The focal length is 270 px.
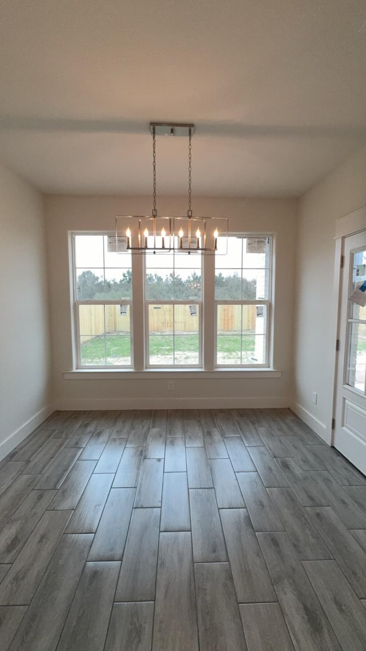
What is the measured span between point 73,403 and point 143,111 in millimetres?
3169

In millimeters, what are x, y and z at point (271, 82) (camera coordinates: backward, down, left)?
(-1556, -1403, -513)

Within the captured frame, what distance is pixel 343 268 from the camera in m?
2.51

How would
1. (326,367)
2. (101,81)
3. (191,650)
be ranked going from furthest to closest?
1. (326,367)
2. (101,81)
3. (191,650)

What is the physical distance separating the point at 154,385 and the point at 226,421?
3.28ft

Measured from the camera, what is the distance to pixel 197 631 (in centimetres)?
117

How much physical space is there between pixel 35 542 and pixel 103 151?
285cm

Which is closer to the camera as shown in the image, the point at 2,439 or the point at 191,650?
the point at 191,650

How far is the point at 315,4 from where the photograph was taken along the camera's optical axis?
3.83 feet

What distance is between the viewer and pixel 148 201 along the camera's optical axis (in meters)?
3.29

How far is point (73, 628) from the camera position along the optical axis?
1.19m

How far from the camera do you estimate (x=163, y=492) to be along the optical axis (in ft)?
6.57

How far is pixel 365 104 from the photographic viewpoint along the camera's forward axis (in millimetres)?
1732

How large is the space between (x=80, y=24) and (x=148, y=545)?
271 centimetres

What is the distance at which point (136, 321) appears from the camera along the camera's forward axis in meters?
3.44

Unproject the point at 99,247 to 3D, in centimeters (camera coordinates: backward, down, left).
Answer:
(-345, -100, 107)

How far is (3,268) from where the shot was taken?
254 cm

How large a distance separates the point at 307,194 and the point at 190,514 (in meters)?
3.38

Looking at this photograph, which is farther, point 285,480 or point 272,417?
point 272,417

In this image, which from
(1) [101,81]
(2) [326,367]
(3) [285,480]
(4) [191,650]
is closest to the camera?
(4) [191,650]

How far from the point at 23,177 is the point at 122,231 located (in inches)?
44.1

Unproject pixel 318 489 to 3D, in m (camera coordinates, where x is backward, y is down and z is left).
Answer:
(-2.04, 1.24, -1.02)

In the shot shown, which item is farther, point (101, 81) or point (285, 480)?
point (285, 480)
